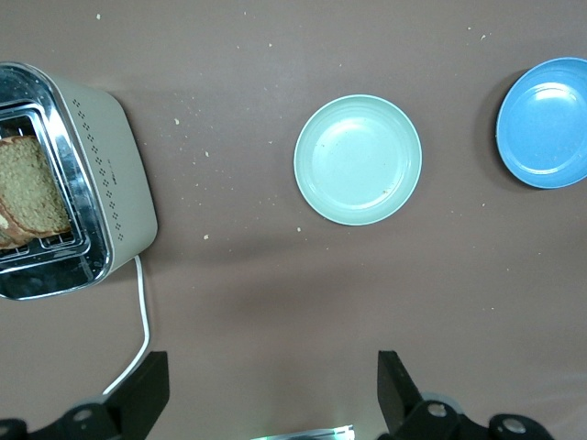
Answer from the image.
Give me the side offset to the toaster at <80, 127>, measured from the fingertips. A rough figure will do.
Should be 23cm to the left.

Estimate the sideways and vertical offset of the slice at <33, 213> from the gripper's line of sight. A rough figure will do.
It needs 26cm to the left and 6cm up.

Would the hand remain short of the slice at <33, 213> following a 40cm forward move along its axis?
No.

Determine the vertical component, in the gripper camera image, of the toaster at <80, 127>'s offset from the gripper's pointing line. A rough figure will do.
Moving 15cm up aligns it.

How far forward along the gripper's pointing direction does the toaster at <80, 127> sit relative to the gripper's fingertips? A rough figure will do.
24cm ahead.

